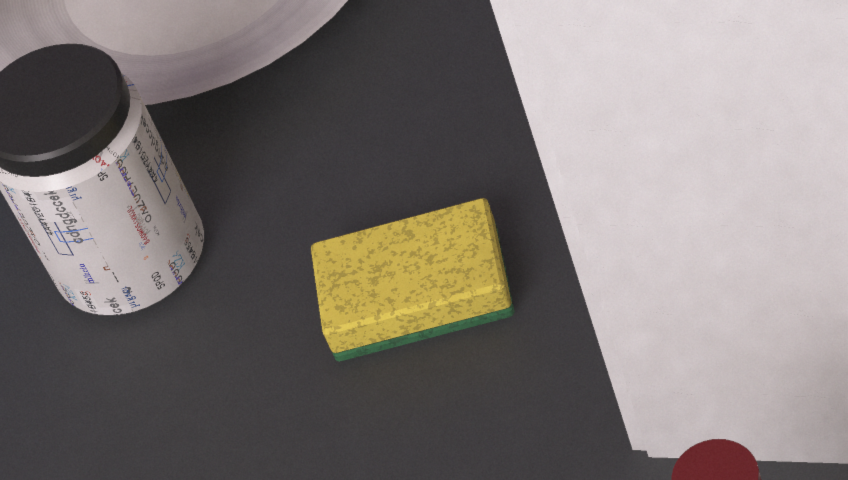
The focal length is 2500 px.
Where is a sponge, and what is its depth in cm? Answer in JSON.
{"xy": [411, 280], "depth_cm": 117.4}
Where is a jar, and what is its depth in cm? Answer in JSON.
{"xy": [93, 181], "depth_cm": 115.9}
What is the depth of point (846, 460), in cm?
108.2
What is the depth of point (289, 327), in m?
1.21
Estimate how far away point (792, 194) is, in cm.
94.4
